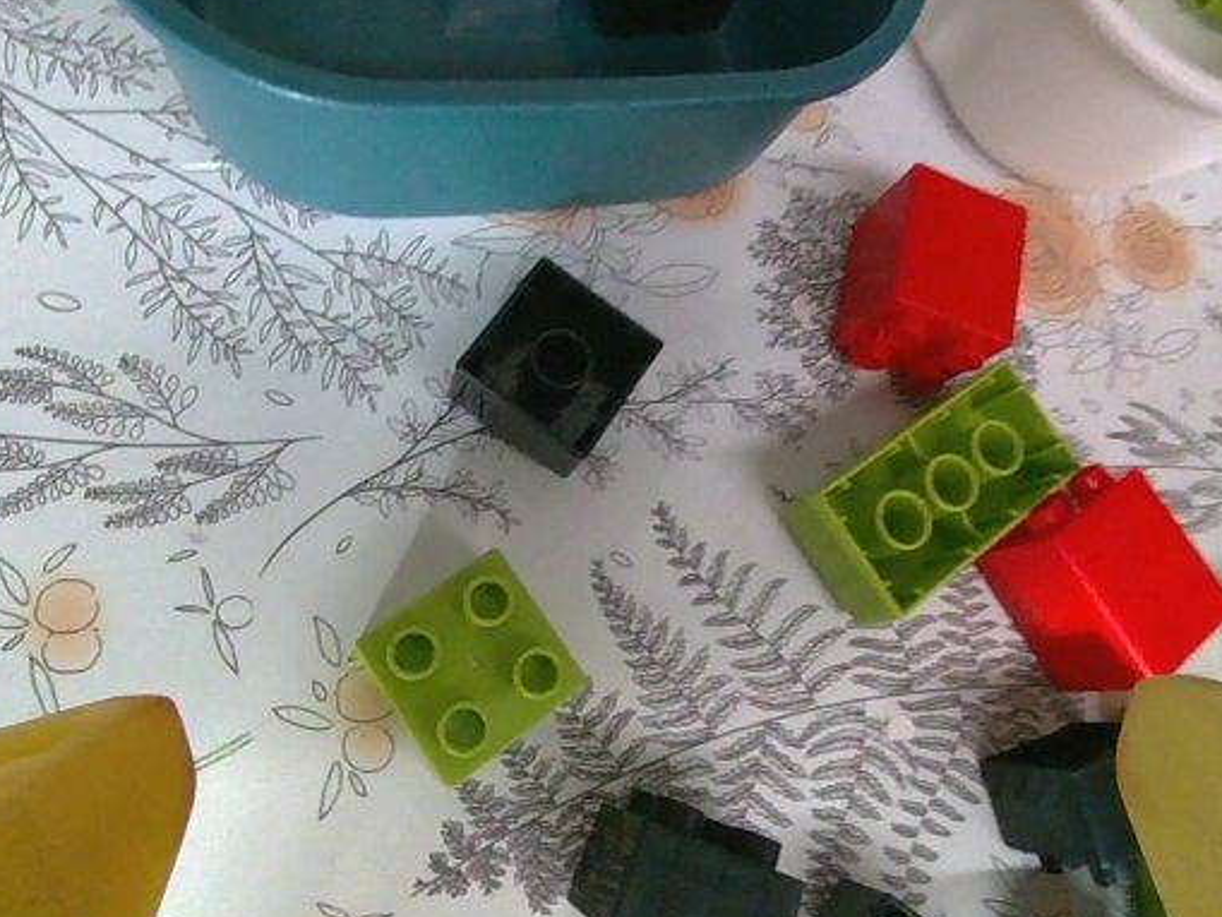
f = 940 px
- To set a sponge in the opposite half of the image from the part of the white tub at <1093, 92>, should the robot put it in the right or left half?
A. left
B. right
- A.
- With x increasing rightward, is the step dx from the image centre to the red lego at <1103, 582> positive?
A. no
B. yes
- B.
- If this shot were displayed mirrored, like a selfie preview, is the red lego at <1103, 582> on the right or left of the lime green lego at <469, 661>?
A. left
B. right
- A.
